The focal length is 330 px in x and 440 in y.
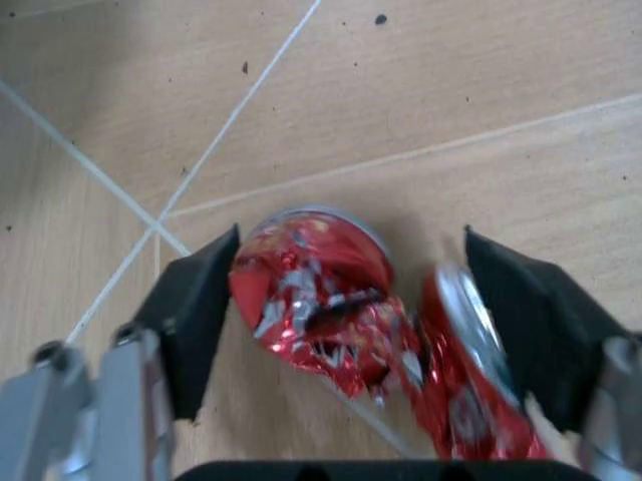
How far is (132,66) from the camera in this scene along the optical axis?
202 millimetres

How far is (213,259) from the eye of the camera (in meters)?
0.106

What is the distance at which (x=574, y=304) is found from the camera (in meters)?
0.084

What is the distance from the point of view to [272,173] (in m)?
0.170

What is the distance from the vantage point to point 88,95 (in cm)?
19.7

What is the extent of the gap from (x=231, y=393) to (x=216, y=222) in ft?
0.207

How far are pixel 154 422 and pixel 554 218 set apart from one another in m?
0.175

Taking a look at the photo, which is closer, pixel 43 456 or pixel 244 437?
pixel 43 456

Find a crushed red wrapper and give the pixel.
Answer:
(321, 311)

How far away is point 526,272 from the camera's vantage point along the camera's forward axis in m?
0.096

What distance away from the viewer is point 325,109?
18.2cm

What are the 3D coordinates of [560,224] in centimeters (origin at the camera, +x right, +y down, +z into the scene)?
(11.6, -0.6, 15.1)

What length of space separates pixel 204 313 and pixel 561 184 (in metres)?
0.171

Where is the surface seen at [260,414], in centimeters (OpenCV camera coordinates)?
(-2.3, 5.4, 13.3)

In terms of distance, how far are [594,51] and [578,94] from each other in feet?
0.096

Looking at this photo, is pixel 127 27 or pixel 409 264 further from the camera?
pixel 127 27

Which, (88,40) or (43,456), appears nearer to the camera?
(43,456)

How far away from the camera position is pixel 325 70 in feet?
0.627
